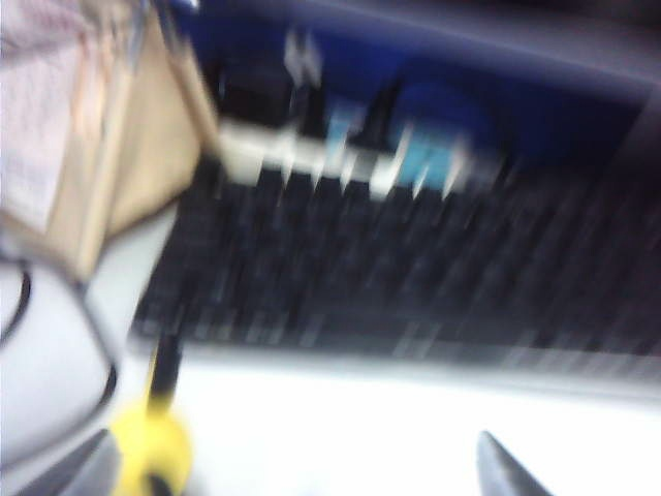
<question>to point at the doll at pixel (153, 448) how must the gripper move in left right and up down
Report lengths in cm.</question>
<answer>5 centimetres to the left, 4 centimetres down.</answer>
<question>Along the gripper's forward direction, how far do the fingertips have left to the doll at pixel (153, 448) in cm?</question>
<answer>Roughly 3 centimetres.</answer>
